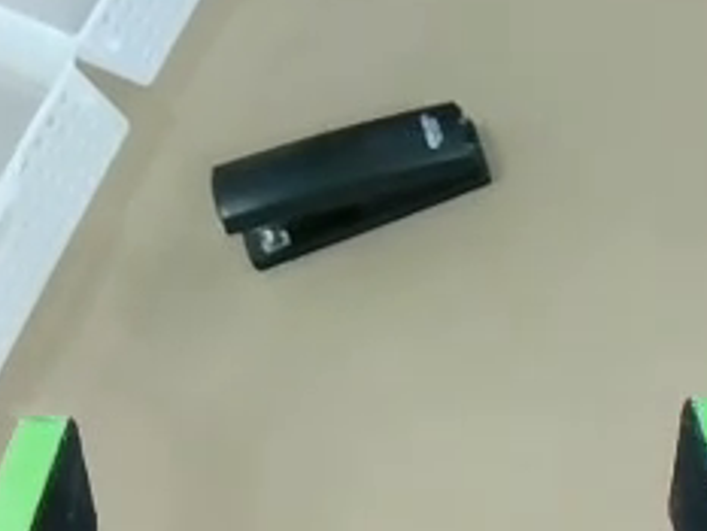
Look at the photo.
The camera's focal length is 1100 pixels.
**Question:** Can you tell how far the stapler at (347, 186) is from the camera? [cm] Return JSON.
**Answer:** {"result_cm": 46.4}

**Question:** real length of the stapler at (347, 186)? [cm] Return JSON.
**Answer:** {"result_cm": 11.5}

